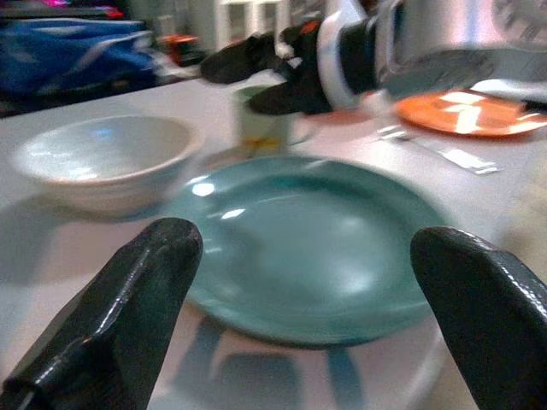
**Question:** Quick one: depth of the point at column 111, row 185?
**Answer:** Close to 272 millimeters.

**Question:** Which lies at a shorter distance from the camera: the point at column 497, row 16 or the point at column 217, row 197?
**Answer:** The point at column 497, row 16 is the nearer one.

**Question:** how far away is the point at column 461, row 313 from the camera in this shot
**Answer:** The point at column 461, row 313 sits about 78 millimeters away.

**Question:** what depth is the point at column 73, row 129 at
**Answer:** 347 millimeters from the camera.

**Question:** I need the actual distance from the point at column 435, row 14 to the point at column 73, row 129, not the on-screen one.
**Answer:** Looks like 333 millimeters.

